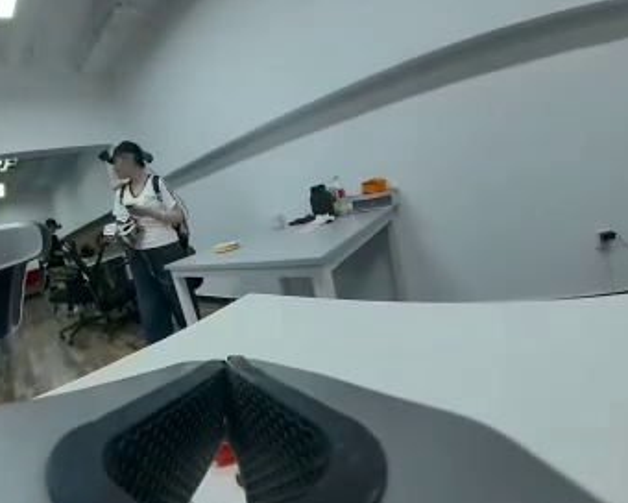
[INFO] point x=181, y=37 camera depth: 1.83 m
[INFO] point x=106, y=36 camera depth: 1.84 m
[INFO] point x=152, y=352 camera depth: 0.41 m
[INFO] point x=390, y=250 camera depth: 1.74 m
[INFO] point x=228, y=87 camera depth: 1.84 m
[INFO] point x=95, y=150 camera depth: 2.46 m
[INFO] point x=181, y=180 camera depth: 2.53 m
